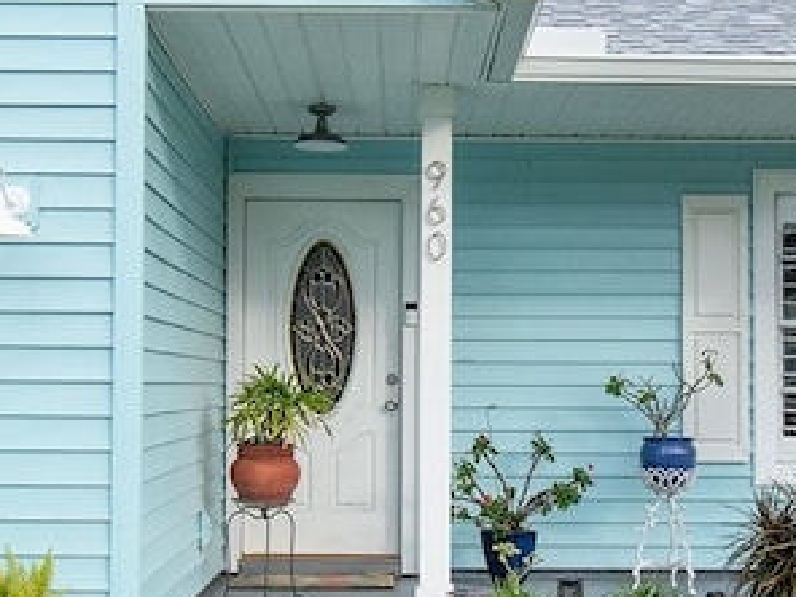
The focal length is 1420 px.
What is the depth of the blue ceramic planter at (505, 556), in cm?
735.5
